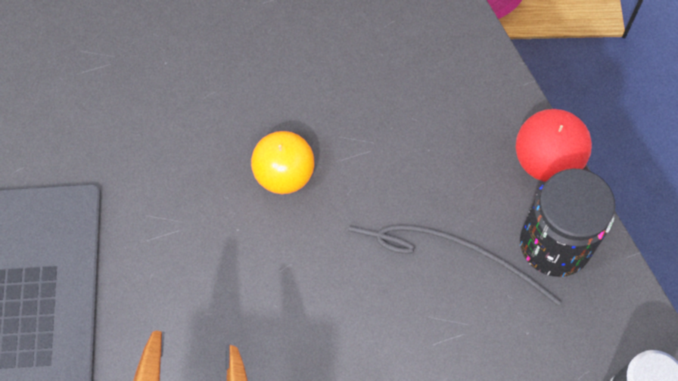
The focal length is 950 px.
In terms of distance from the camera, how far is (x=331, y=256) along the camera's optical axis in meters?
1.064

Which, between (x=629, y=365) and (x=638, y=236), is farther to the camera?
(x=638, y=236)

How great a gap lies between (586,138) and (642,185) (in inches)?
33.76

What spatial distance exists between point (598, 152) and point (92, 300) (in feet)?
3.789

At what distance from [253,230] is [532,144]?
12.78 inches

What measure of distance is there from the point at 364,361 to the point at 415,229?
159mm

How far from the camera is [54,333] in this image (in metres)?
1.024

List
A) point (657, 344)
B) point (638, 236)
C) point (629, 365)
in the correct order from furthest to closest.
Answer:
point (638, 236) → point (657, 344) → point (629, 365)

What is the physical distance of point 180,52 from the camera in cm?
117.3

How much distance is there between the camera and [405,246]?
1062mm

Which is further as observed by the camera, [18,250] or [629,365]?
[18,250]

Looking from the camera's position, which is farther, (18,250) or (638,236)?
(638,236)

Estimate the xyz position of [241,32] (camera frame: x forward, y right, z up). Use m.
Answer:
(1.183, -0.120, 0.196)

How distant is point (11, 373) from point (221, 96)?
0.393m

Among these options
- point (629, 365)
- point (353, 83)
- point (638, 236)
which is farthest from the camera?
point (638, 236)

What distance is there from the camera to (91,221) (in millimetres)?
1075

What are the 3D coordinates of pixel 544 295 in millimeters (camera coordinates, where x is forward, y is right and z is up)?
(1037, 223, -114)

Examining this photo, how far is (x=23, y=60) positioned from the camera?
1.174m

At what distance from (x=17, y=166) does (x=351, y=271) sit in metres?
0.412

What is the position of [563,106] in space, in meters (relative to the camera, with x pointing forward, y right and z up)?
(1.912, 0.449, 0.169)

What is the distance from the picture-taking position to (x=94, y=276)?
41.32 inches

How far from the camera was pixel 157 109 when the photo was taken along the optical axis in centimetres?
114.2

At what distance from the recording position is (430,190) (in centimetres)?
109.3
